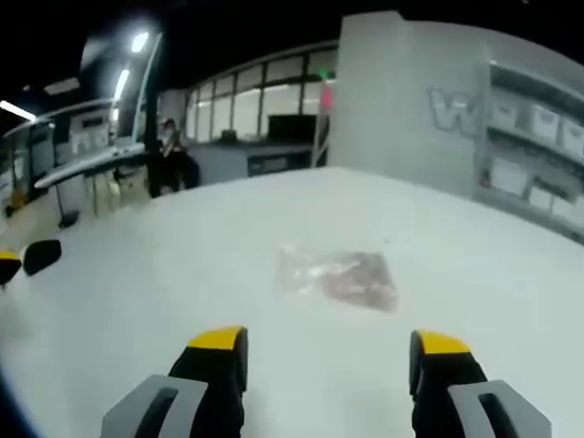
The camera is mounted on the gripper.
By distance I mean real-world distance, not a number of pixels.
(1) Distance between the point at (290, 170) and the point at (270, 220) please
Solution: 2.14 m.
(2) Check whether the distance from the camera to the point at (270, 220) is below 0.2 m. Write 1 for yes and 0 for no.
Solution: 0
(3) Need depth of the point at (388, 115) from the camera.
Solution: 2.20 m.
(4) Hey, which is nearer the camera, the point at (517, 203) or the point at (352, 299)?
Solution: The point at (352, 299).
(5) Taking depth into account, what's the distance between the point at (504, 200) and the point at (517, 203)?
Solution: 0.16 m.
(6) Which is more close to camera, the point at (372, 111) or the point at (504, 200)?
Solution: The point at (504, 200).
